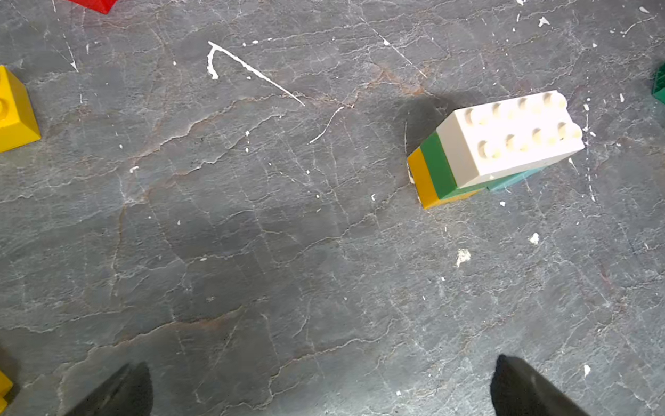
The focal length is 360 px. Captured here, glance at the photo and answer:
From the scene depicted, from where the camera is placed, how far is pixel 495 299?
0.212 m

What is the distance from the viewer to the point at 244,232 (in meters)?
0.191

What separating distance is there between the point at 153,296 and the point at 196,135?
0.272 ft

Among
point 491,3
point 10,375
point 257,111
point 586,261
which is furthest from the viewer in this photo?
point 491,3

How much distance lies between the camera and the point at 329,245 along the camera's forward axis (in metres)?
0.200

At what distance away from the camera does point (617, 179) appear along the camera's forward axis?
254 millimetres

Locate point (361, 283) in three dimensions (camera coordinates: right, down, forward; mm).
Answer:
(15, 38, 198)

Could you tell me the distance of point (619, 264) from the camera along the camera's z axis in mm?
236

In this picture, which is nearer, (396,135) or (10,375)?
(10,375)

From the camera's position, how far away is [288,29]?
0.748 ft

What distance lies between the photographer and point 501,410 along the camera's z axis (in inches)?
3.88

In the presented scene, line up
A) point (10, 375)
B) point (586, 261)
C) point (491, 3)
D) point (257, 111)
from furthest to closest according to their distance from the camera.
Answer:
point (491, 3) → point (586, 261) → point (257, 111) → point (10, 375)

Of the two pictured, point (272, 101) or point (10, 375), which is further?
point (272, 101)

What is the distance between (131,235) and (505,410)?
17.2cm

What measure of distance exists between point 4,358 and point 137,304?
55 mm

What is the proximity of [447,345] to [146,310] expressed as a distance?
15.6cm

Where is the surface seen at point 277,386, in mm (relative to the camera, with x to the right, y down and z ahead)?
(-27, 80, 178)

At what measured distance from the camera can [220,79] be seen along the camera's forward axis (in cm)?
21.0

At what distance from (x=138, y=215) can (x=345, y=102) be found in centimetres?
13.3

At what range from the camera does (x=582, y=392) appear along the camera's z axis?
0.210 meters

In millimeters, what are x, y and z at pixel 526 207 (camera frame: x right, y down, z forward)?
(123, -1, 232)

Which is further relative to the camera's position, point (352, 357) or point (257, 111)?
point (257, 111)

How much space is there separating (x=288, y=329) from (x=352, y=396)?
44mm
